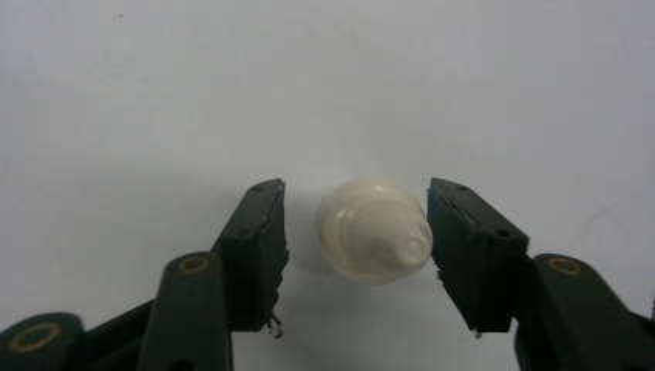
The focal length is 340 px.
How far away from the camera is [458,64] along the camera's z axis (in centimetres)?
14.8

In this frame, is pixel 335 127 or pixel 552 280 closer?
pixel 552 280

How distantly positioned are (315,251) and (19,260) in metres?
0.120

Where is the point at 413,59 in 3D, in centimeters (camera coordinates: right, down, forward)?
(3.8, -5.5, 14.7)

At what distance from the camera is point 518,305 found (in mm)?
72

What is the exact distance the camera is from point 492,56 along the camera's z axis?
0.149 meters

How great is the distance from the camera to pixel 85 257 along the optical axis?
0.137 meters

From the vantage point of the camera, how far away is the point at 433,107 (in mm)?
147

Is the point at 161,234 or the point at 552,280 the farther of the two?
the point at 161,234

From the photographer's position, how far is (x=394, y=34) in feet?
0.483

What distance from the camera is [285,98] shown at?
14.4cm

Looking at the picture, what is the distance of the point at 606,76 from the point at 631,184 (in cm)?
5.0

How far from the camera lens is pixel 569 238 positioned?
0.486ft

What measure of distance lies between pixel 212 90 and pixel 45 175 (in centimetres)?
7.7

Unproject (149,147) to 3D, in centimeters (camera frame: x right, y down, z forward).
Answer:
(-7.4, -1.6, 14.0)

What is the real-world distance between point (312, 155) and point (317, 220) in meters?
0.028
